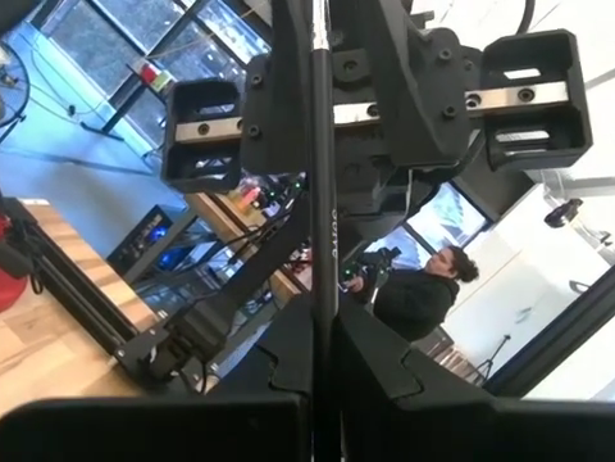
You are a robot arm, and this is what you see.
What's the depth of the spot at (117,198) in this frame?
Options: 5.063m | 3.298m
3.298m
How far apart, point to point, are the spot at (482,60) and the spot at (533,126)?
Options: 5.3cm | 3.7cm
3.7cm
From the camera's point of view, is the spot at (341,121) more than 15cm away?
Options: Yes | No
Yes
